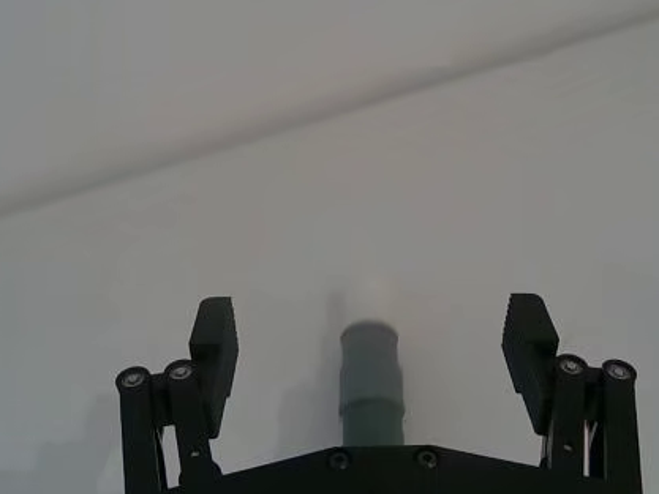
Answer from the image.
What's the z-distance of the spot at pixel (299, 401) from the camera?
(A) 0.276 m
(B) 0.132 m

(A) 0.276 m

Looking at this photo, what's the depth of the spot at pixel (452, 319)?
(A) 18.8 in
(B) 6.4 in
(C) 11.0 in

(C) 11.0 in

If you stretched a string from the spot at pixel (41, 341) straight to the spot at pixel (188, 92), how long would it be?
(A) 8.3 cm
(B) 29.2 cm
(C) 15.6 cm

(C) 15.6 cm

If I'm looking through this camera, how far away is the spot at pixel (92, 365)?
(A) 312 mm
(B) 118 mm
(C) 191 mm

(A) 312 mm

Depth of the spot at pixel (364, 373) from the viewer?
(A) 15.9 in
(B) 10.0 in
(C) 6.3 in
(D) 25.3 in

(B) 10.0 in

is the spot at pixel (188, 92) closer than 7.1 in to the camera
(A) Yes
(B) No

(B) No

